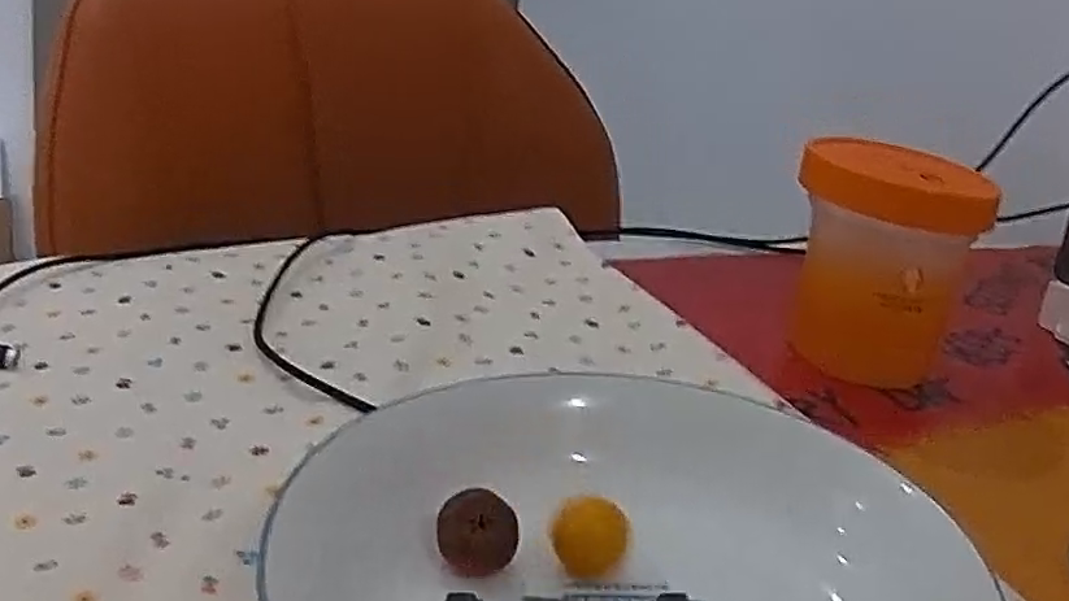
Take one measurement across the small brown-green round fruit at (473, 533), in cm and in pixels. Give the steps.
Real size: about 2.5 cm
Edges: (435, 533), (518, 533)
Size in pixels = 518 - 435 = 83 px
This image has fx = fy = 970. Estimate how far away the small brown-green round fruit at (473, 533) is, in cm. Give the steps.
Distance = focal length * real size / size in pixels = 970 * 2.5 / 83 = 29.2 cm
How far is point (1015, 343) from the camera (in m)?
0.552
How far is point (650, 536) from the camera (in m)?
0.317
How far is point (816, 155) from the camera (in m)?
0.447
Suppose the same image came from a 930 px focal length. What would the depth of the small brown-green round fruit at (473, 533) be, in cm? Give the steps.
Distance = focal length * real size / size in pixels = 930 * 2.5 / 83 = 28.0 cm
